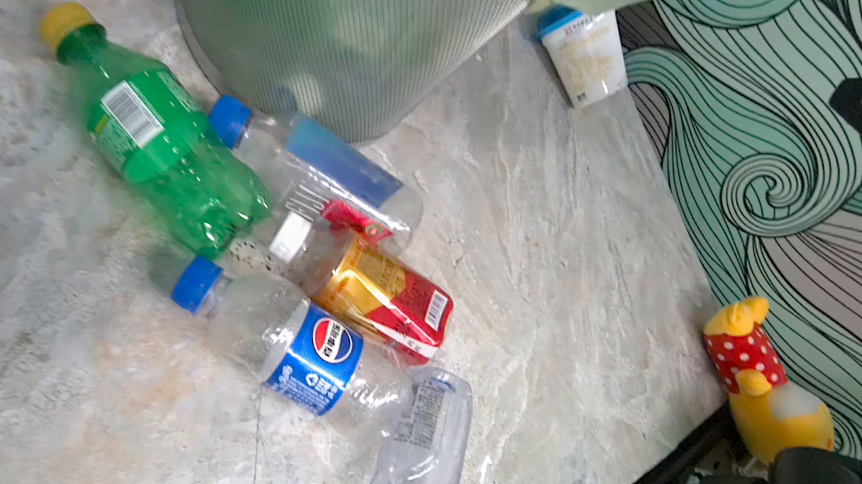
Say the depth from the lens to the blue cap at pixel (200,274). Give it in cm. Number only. 27.8
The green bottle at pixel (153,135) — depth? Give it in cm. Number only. 26.7
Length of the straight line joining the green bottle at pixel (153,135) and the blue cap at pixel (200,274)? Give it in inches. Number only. 3.0
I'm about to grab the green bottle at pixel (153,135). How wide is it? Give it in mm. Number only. 57
